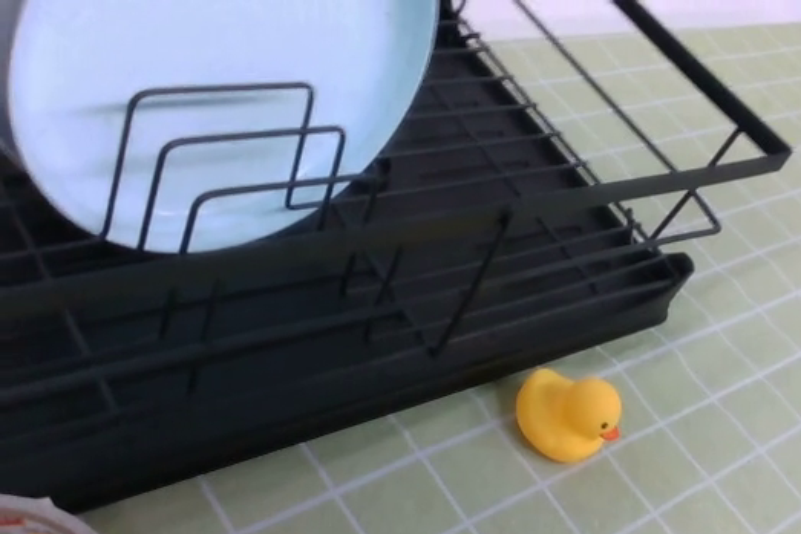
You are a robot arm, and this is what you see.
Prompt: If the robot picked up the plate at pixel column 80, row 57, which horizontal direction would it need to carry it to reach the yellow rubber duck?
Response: Right.

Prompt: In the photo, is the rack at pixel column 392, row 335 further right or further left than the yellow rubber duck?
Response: Left.

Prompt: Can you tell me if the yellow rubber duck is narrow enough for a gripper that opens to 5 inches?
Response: Yes.

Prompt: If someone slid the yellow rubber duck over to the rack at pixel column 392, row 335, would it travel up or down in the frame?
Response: Up.

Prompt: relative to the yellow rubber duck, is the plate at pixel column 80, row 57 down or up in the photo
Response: Up.

